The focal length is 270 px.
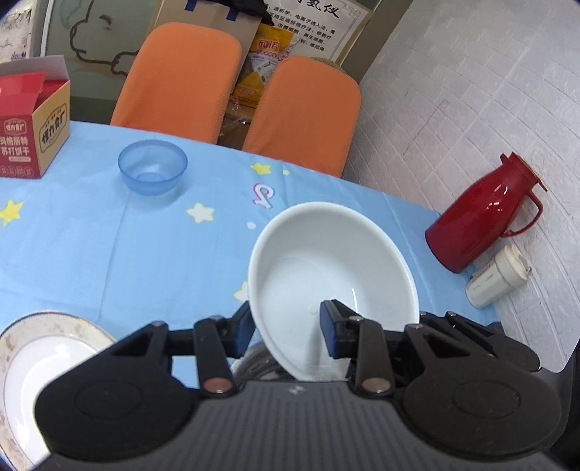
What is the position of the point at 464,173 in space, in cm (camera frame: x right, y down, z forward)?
(45.5, -18.8, 62.6)

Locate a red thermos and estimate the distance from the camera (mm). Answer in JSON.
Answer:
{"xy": [486, 217], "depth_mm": 455}

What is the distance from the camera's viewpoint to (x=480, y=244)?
485mm

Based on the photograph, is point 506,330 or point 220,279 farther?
point 506,330

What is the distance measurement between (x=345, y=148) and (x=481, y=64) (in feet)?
1.941

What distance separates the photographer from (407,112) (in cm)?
85.7

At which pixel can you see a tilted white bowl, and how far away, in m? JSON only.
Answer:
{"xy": [334, 268], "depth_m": 0.175}

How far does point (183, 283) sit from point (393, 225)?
0.428 meters

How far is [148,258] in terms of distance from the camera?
27.2 centimetres

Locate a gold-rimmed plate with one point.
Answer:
(54, 348)

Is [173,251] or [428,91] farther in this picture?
[428,91]

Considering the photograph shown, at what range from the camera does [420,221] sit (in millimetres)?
616

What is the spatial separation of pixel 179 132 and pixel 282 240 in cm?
78.6

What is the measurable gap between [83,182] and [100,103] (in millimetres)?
1275

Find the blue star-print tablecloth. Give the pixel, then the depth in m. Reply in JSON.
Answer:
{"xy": [109, 246], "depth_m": 0.254}

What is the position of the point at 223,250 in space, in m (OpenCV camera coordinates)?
(-0.094, 0.012, 0.327)

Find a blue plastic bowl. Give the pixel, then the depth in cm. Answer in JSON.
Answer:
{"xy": [152, 167], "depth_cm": 35.5}

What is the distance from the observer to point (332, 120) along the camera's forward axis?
88.4 cm

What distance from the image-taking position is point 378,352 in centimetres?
7.7

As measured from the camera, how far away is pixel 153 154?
345mm

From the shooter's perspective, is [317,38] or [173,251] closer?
[173,251]

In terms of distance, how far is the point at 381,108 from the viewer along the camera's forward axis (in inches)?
39.73
